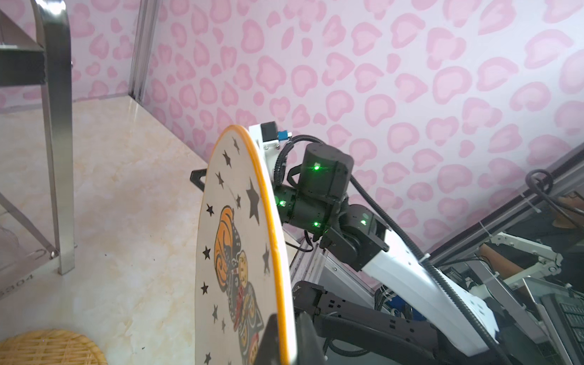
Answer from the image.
Of the two, the spot at pixel 227,193 and the spot at pixel 566,163, the one nearest the camera is the spot at pixel 227,193.
The estimated depth of the spot at pixel 182,236 from the camera is 0.545 metres.
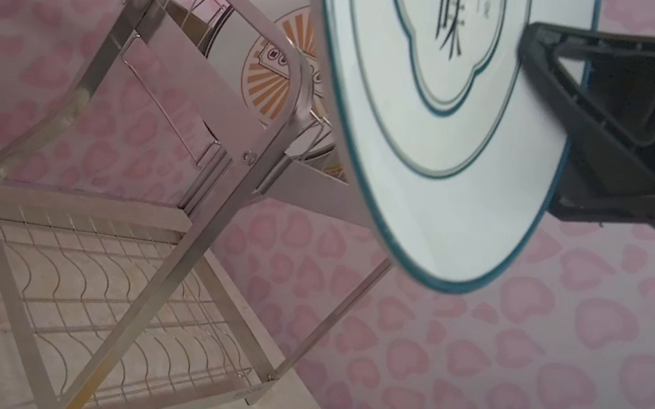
Of the two, the spot at pixel 470,80 and the spot at pixel 10,274, the one nearest the camera is the spot at pixel 470,80.
The estimated depth of the spot at pixel 558,375 from the camera is 0.797 metres.
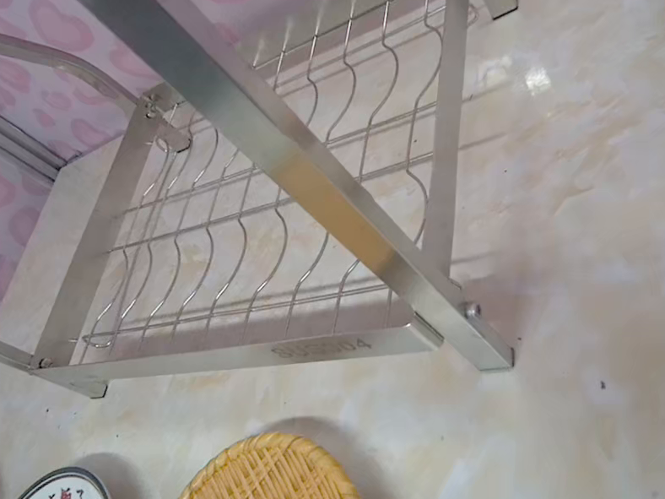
Of the two, the spot at pixel 75,109 and the spot at pixel 356,235, the one nearest the camera is the spot at pixel 356,235.
The estimated depth of the spot at pixel 106,487 from the camera is 0.424 metres.
